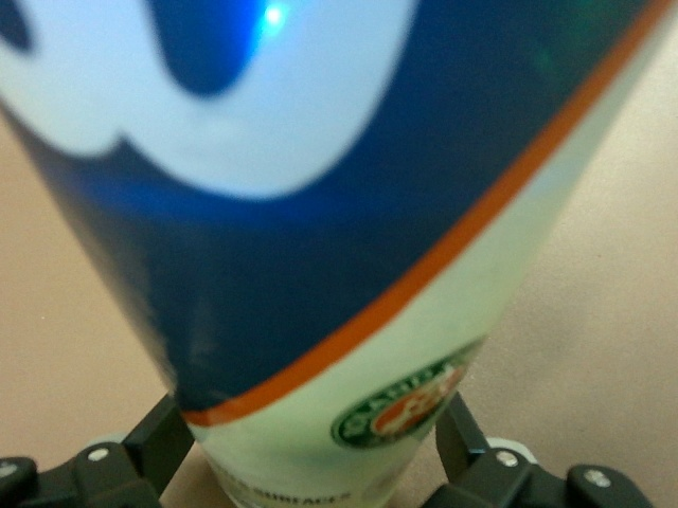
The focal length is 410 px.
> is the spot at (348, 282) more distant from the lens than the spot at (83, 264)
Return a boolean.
False
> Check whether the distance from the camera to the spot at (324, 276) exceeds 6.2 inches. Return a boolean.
False
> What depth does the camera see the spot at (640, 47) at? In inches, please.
10.1 inches
